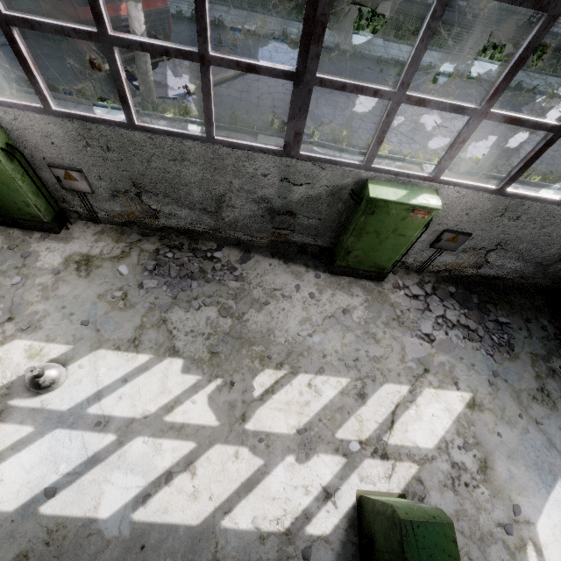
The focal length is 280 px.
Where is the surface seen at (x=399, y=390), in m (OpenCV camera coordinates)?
(2.41, 2.23, 5.70)

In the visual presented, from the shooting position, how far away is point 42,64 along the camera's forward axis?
10250 millimetres

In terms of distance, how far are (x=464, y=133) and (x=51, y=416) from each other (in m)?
8.09

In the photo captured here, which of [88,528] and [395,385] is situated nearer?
[88,528]

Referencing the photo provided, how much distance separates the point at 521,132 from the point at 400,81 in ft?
44.4

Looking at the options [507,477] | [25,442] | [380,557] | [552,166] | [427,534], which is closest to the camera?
[427,534]

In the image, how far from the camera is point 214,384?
17.3ft

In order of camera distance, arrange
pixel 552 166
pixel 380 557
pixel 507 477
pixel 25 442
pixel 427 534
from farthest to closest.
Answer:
pixel 552 166 > pixel 507 477 > pixel 25 442 > pixel 380 557 > pixel 427 534

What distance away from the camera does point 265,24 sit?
15344 mm

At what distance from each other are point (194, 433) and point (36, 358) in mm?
3193

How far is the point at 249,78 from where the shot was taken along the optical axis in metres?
11.9

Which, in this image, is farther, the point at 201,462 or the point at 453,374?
the point at 453,374

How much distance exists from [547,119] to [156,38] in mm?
11001

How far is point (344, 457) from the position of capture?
4938 millimetres

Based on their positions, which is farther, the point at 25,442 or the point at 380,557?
the point at 25,442

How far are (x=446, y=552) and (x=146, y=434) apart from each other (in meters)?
4.51

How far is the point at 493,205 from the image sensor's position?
5457 mm

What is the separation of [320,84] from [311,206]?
223 centimetres

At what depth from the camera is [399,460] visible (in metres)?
5.03

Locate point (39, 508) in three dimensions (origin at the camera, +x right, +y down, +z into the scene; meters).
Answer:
(-3.49, 3.30, 4.05)

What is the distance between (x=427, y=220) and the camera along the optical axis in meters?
5.29

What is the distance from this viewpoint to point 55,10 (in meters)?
7.97

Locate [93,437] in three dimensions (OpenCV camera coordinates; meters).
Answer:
(-3.06, 2.57, 4.58)
